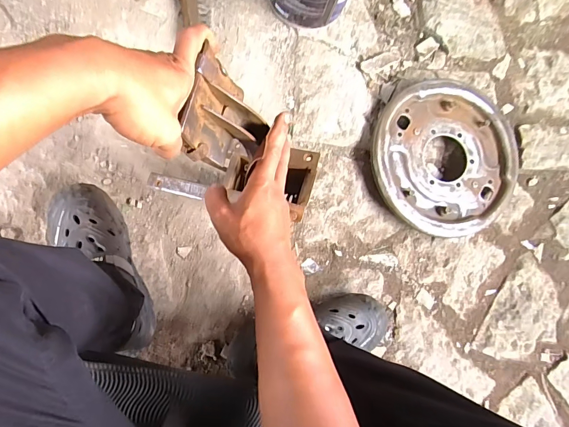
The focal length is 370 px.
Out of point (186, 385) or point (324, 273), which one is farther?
point (324, 273)

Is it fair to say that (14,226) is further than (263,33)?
No

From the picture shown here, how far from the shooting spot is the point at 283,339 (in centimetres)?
31.4

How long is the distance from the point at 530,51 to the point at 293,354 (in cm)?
88.8

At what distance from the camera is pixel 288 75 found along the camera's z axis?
72.0 centimetres

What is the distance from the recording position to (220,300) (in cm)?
62.7

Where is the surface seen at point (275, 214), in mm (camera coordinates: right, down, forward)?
(-11, 3, 361)

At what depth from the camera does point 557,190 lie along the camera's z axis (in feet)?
2.797

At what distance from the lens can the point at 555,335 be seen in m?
0.813

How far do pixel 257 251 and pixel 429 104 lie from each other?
57.5 cm

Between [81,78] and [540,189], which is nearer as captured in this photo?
[81,78]

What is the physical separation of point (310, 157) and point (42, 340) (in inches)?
15.66

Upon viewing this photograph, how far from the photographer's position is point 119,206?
60.5cm

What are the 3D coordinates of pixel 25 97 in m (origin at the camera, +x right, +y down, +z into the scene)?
(-0.138, -0.061, 0.185)

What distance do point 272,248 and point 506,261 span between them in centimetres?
65.5

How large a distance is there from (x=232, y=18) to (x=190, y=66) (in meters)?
0.464

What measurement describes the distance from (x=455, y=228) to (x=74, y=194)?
0.667 metres

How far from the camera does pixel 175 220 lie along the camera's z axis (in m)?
0.629

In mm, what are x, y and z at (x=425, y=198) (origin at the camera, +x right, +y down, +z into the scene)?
(262, -25, 747)

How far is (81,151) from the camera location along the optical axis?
0.600m

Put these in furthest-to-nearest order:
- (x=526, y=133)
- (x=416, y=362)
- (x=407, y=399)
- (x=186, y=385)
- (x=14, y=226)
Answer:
(x=526, y=133)
(x=416, y=362)
(x=14, y=226)
(x=186, y=385)
(x=407, y=399)

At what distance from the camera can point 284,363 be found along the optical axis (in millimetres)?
309

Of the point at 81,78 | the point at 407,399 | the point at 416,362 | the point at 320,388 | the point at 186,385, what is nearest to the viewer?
the point at 81,78
